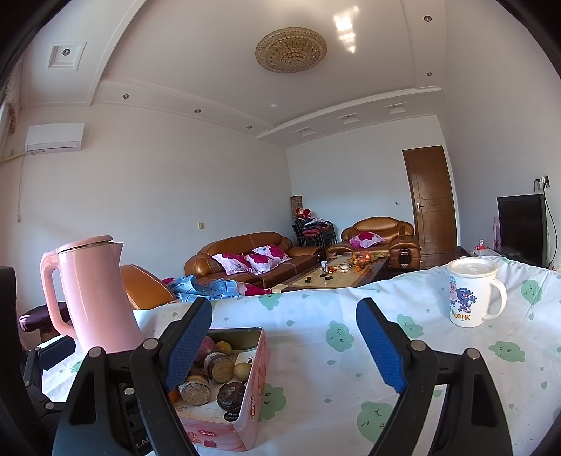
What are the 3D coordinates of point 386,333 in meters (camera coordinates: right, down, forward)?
(0.044, 0.039, 0.079)

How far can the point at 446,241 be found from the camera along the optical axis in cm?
336.2

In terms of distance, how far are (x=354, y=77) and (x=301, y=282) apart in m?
2.86

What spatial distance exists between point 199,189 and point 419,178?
156.20 inches

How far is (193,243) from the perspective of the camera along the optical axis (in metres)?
2.77

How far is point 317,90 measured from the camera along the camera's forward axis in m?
2.67

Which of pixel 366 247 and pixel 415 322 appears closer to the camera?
pixel 415 322

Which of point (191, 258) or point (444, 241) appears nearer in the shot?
point (191, 258)

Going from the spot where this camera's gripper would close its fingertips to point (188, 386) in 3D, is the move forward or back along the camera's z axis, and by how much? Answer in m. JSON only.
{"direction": "forward", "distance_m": 0.060}

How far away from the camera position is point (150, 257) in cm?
222.7

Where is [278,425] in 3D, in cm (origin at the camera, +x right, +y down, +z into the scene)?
(-0.4, 19.0, 16.2)

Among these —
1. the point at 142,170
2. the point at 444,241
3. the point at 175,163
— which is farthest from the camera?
the point at 444,241

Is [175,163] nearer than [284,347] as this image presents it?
No

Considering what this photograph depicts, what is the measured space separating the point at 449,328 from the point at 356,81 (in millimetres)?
3384

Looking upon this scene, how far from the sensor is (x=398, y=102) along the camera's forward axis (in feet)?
9.01

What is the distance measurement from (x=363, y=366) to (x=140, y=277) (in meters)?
1.38

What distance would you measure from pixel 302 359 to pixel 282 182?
459.3 cm

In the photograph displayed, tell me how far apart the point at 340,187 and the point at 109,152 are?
4146mm

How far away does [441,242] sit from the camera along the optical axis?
3.42 m

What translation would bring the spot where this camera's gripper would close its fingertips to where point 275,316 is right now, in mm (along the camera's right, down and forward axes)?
(-16, 99, 244)

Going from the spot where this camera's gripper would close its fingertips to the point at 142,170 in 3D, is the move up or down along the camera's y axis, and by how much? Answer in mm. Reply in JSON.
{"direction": "up", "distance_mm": 922}

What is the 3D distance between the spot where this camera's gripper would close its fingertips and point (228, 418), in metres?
0.18

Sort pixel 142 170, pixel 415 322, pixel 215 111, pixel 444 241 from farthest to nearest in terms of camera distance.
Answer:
pixel 444 241
pixel 215 111
pixel 142 170
pixel 415 322

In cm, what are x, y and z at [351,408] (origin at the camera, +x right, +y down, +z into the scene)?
(7.2, 17.7, 17.0)

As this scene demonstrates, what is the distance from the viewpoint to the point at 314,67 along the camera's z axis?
2.07 metres

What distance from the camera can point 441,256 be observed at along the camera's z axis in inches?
130.46

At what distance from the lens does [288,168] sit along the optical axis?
491.1 cm
